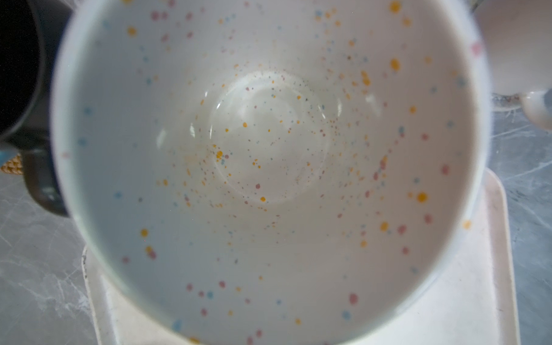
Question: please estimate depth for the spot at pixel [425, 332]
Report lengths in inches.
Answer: 7.9

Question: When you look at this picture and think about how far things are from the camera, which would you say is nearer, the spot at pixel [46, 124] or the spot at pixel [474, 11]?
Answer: spot at pixel [46, 124]

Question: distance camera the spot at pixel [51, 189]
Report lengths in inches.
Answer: 4.1

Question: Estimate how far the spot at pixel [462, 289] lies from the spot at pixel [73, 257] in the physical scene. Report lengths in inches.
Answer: 14.8

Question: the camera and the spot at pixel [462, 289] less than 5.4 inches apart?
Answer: No.

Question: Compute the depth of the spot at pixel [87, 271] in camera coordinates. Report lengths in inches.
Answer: 7.4

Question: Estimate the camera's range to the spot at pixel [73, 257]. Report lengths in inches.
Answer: 7.8

